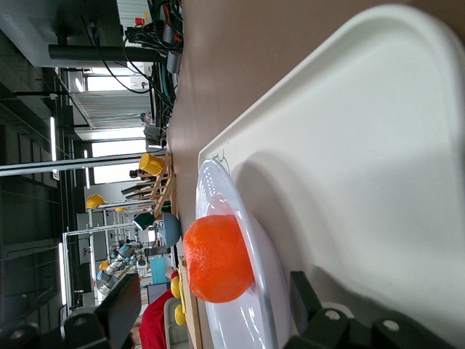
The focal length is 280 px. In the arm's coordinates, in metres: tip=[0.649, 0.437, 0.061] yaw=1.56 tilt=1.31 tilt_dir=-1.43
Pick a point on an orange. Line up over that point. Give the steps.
Orange: at (216, 257)
Spot straight below the gripper: (295, 263)
Error right in the picture ~ -0.052 m
Error up in the picture ~ -0.019 m (measured in the arm's xy plane; from this camera angle, the point appears above the landing spot)
Picture right, in the arm's axes = (cos(yaw), sin(yaw)) = (cos(1.56), sin(1.56)) = (0.011, 1.000)
Picture up, in the arm's axes = (-sin(yaw), cos(yaw)) = (-1.000, 0.011)
Move = error right * picture right + error up * picture up = -0.052 * (0.011, 1.000) + (-0.019) * (-1.000, 0.011) = (0.018, -0.052) m
Goal = tip + move = (0.649, 0.437) + (0.018, -0.052) = (0.667, 0.385) m
Length of the move = sqrt(0.018**2 + (-0.052)**2) = 0.055 m
Already lined up (within 0.02 m)? 0.055 >= 0.02, so no
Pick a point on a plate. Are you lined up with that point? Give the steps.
Plate: at (251, 320)
Spot straight below the gripper: (295, 263)
Error right in the picture ~ -0.068 m
Error up in the picture ~ -0.102 m
Picture right, in the arm's axes = (cos(yaw), sin(yaw)) = (cos(1.56), sin(1.56)) = (0.011, 1.000)
Picture up, in the arm's axes = (-sin(yaw), cos(yaw)) = (-1.000, 0.011)
Move = error right * picture right + error up * picture up = -0.068 * (0.011, 1.000) + (-0.102) * (-1.000, 0.011) = (0.101, -0.069) m
Goal = tip + move = (0.649, 0.437) + (0.101, -0.069) = (0.750, 0.368) m
Length of the move = sqrt(0.101**2 + (-0.069)**2) = 0.122 m
Lined up (within 0.02 m)? 0.122 >= 0.02, so no
